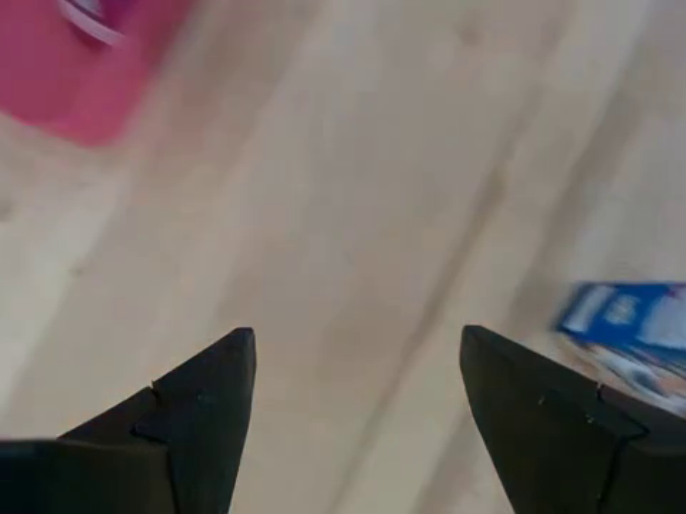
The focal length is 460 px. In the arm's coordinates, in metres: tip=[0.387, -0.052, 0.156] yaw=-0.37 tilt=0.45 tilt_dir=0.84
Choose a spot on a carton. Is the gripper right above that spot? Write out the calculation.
Carton: pixel (679, 350)
Going straight down, the gripper lands at: (285, 313)
Gap right in the picture ≈ 0.167 m
Gap up in the picture ≈ -0.016 m
Picture right, in the arm's axes = (cos(yaw), sin(yaw)) = (cos(-0.37), sin(-0.37)) = (0.932, -0.362)
Picture up, in the arm's axes = (-sin(yaw), cos(yaw)) = (0.362, 0.932)
Move = gap right × picture right + gap up × picture up = 0.167 × (0.932, -0.362) + (-0.016) × (0.362, 0.932) = (0.150, -0.075) m
Goal = tip + move = (0.387, -0.052) + (0.150, -0.075) = (0.537, -0.127) m
Distance to move = √(0.150² + (-0.075)²) = 0.168 m
Lined up (within 0.02 m)? 0.168 ≥ 0.02, so no
